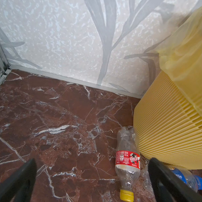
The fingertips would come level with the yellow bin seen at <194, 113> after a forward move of 92 mm.
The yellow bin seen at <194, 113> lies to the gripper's right.
